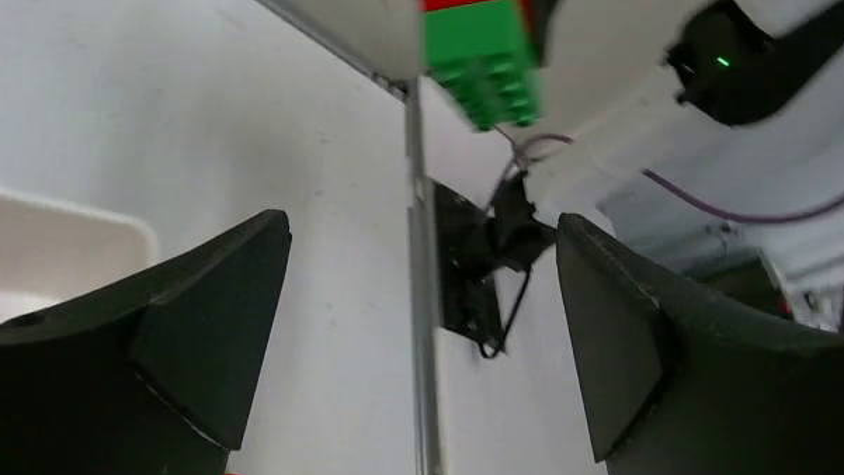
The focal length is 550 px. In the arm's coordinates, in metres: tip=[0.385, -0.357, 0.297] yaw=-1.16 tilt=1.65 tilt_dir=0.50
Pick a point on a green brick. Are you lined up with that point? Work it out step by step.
Green brick: at (479, 51)
Spot straight below the gripper: (26, 458)
Error right in the picture: about -0.001 m
Error up in the picture: about 0.057 m
Picture right, in the arm's axes = (cos(yaw), sin(yaw)) = (cos(-1.16), sin(-1.16)) = (0.399, -0.917)
Picture up, in the arm's axes = (-sin(yaw), cos(yaw)) = (0.917, 0.399)
Move = error right * picture right + error up * picture up = -0.001 * (0.399, -0.917) + 0.057 * (0.917, 0.399) = (0.052, 0.024) m
Goal = tip + move = (0.385, -0.357) + (0.052, 0.024) = (0.437, -0.333) m
Length of the move = sqrt(0.052^2 + 0.024^2) = 0.057 m
Lined up (within 0.02 m)? 0.057 >= 0.02, so no
